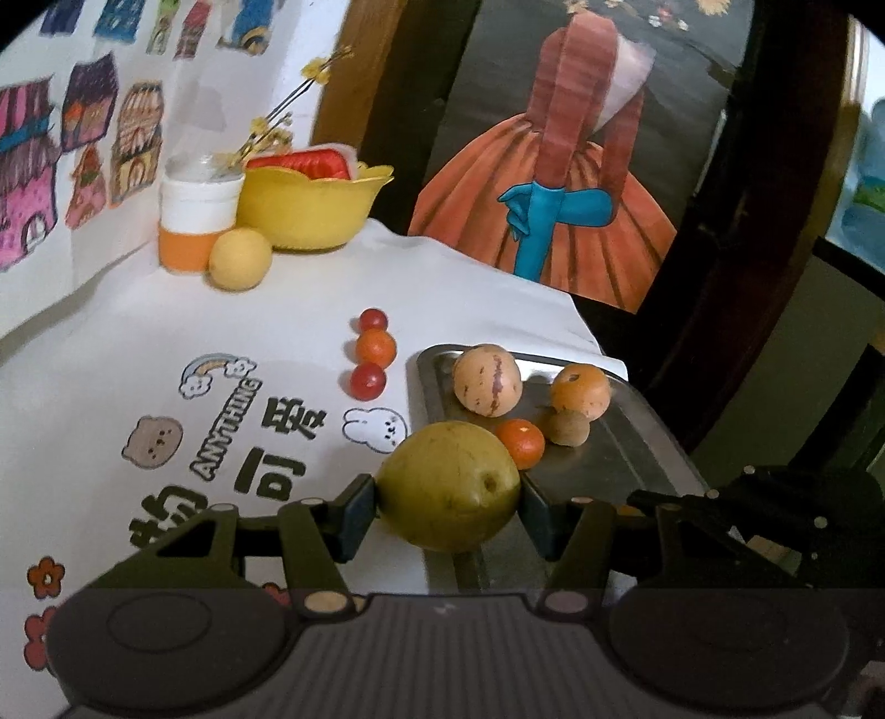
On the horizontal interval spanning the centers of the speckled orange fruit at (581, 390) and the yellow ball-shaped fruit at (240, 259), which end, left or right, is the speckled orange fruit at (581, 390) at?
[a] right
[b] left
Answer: a
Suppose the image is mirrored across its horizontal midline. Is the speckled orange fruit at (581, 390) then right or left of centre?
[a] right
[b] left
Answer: a
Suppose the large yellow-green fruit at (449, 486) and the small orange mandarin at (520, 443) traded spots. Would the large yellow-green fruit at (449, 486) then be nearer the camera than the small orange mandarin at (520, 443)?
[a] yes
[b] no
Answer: b
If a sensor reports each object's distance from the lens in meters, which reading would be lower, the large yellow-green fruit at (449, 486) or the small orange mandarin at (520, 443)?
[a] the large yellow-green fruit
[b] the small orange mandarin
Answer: a
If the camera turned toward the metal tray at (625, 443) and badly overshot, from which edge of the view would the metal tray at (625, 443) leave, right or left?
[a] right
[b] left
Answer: b
